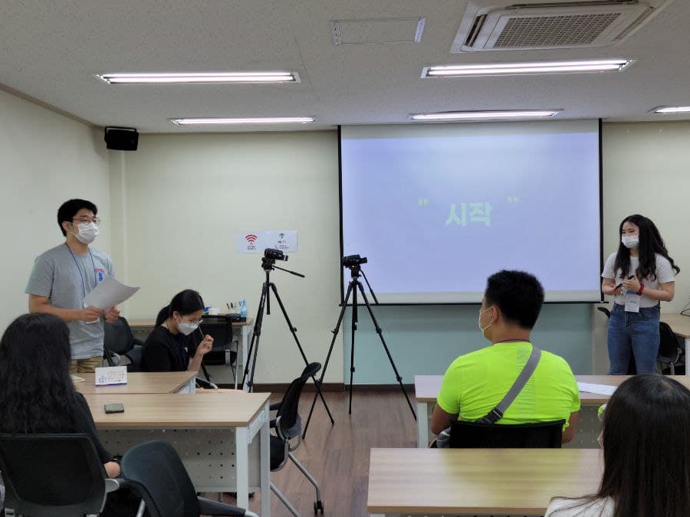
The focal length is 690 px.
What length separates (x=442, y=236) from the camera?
6.80 m

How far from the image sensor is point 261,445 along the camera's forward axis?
10.8 ft

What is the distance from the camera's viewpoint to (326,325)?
23.1 ft

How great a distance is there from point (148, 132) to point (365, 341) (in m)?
3.07

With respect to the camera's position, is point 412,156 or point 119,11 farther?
point 412,156

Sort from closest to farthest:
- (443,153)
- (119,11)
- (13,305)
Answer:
(119,11) < (13,305) < (443,153)

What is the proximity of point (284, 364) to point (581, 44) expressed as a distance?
4413 mm

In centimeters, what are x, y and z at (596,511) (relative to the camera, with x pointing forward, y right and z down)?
(144, 52, 53)

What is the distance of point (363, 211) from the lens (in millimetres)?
6787

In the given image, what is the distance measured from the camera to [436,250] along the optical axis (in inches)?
268

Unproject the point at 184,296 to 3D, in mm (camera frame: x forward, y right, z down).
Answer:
(4071, -954, 227)

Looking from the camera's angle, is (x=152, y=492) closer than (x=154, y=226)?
Yes

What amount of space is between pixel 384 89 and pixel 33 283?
9.05 ft

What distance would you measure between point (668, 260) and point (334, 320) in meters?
3.27

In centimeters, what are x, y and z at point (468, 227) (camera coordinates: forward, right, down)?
(678, 121, -30)

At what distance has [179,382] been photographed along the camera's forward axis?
12.4ft

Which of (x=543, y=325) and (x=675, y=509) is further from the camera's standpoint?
(x=543, y=325)

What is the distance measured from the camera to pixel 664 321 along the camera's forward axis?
20.4 ft

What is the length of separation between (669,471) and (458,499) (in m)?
0.71

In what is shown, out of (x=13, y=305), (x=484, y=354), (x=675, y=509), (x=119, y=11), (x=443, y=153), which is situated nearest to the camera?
(x=675, y=509)

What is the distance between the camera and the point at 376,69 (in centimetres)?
446

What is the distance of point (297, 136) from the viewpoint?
7.00 meters

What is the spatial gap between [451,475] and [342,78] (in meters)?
3.21
